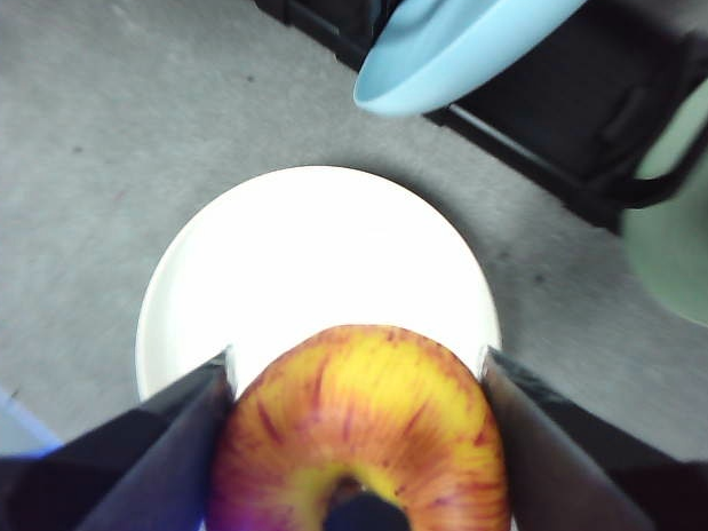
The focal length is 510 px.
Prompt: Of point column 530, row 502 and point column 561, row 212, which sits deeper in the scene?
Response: point column 561, row 212

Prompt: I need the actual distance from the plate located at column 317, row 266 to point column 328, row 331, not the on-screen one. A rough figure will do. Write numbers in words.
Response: twenty centimetres

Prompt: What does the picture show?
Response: A gripper holds a red and yellow apple over a round white plate on a grey surface, with a black rack and light blue and green dishware nearby.

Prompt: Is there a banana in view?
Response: No, there is no banana in view.

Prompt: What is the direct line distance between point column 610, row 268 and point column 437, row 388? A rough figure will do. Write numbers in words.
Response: twenty-four centimetres

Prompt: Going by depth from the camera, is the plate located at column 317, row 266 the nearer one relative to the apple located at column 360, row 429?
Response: no

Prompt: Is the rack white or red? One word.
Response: Black

